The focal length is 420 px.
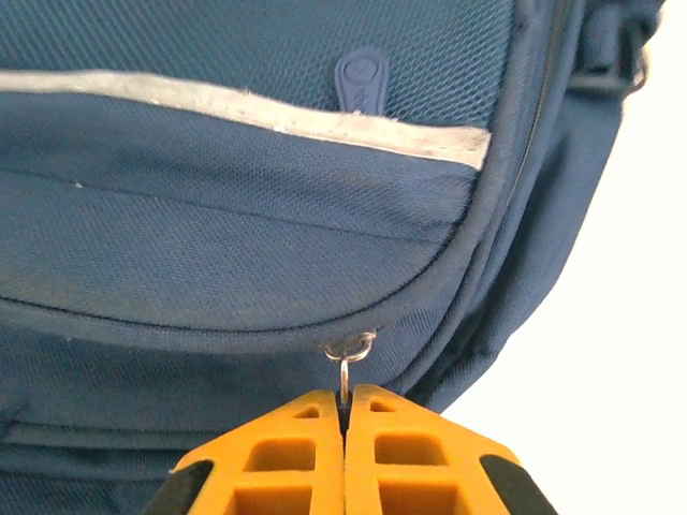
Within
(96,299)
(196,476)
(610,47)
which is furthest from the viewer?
(610,47)

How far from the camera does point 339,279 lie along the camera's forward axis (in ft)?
0.32

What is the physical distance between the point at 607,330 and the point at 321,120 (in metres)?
0.17

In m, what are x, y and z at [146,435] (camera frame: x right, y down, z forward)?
(-0.058, 0.054, 0.125)

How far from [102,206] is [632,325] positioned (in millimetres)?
218

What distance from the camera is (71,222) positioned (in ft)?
0.31

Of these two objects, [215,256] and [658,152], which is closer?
[215,256]

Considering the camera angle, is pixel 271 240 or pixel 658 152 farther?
pixel 658 152

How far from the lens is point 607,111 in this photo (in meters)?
0.17

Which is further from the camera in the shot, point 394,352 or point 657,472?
point 657,472

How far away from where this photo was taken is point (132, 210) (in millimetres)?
97

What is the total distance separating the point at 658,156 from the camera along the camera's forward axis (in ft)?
0.66

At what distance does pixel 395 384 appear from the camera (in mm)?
121

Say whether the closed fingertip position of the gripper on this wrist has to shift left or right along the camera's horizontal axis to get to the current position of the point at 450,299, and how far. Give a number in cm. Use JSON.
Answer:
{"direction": "right", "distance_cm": 3.1}

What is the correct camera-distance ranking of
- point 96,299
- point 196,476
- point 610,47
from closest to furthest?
point 196,476, point 96,299, point 610,47

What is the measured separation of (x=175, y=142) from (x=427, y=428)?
7.7cm

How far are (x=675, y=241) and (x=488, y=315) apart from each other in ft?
0.42

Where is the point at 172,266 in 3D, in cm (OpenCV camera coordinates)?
(-3.8, 0.3, 9.5)

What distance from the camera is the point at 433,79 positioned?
96mm

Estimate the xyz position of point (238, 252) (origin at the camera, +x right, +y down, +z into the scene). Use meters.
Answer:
(-0.023, 0.000, 0.096)

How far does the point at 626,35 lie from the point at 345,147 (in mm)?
146

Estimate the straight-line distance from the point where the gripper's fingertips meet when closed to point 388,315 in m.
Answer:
0.02

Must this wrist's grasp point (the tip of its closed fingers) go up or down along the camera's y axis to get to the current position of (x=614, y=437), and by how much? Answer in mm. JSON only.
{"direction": "down", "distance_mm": 48}

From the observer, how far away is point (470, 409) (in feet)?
0.59

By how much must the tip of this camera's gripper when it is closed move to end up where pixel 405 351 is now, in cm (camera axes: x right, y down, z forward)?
(1.8, -0.7, 2.5)

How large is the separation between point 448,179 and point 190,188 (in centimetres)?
5.9

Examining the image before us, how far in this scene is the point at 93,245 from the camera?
0.10 meters
